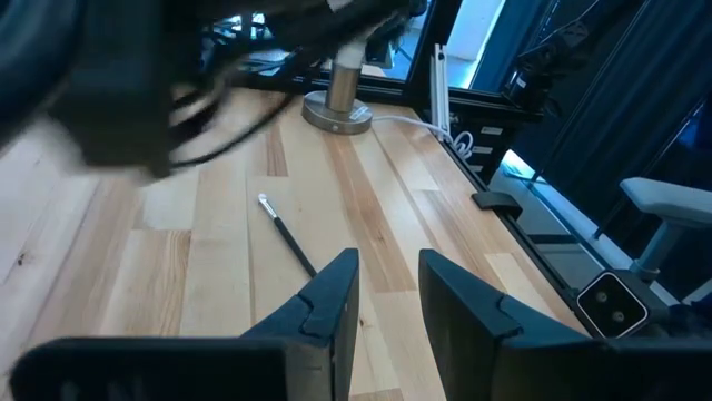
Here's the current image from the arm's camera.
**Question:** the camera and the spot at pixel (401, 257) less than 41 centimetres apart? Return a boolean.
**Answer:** true

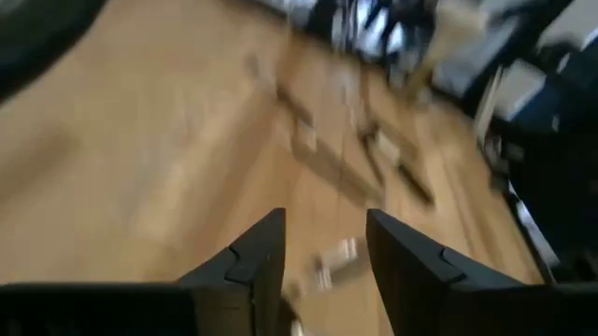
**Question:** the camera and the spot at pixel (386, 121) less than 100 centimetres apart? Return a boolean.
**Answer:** true

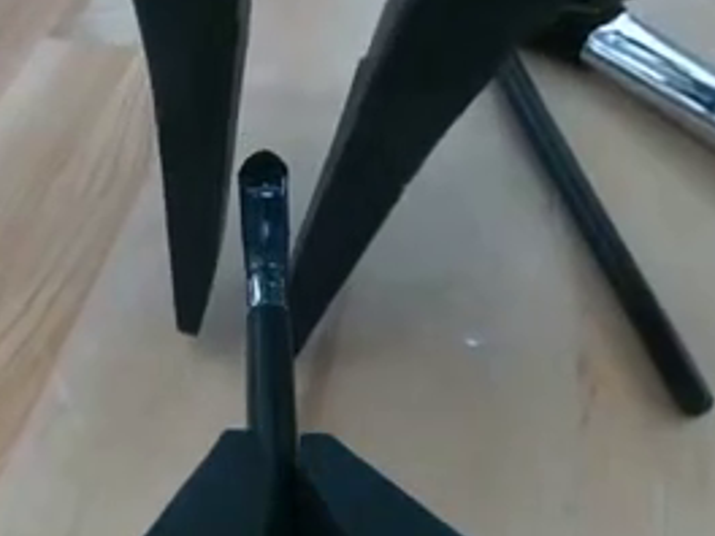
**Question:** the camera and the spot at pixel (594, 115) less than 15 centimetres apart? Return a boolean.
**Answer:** false

